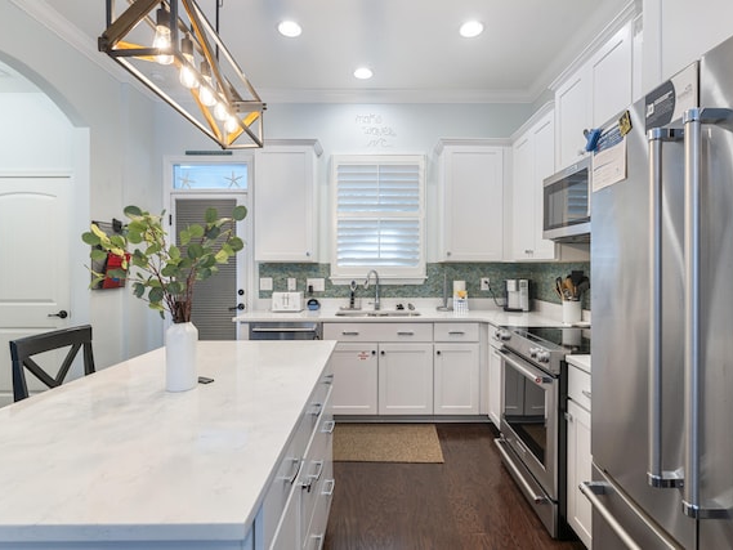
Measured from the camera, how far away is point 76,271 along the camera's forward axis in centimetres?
321

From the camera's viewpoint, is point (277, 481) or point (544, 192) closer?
point (277, 481)

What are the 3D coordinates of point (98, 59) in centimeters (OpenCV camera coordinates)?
(-223, -179, 321)

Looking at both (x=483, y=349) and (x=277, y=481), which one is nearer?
(x=277, y=481)

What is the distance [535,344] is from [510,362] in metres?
0.42

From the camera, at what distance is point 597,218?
1.28m

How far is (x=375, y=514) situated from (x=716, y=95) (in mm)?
2289

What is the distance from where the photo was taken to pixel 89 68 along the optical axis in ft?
10.4

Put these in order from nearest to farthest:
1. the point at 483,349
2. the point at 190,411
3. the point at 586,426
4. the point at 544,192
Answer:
the point at 190,411 < the point at 586,426 < the point at 544,192 < the point at 483,349

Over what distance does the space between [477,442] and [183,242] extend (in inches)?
105

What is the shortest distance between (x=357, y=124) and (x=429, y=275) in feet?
5.63

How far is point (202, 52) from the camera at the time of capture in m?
1.50

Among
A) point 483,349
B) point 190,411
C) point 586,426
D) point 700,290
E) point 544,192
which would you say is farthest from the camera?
point 483,349

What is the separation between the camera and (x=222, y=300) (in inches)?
155

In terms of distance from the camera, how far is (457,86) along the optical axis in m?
3.70

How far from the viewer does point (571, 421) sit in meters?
1.82

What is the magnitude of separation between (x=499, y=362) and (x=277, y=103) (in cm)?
326

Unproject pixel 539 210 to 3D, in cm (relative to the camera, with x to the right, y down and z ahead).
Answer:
(135, -50, 293)

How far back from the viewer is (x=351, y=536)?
6.39 feet

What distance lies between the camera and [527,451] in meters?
2.19

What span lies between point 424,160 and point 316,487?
3.17 m

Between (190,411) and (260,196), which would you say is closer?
(190,411)

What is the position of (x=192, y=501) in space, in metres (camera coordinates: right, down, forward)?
(-0.31, 0.41, 0.69)
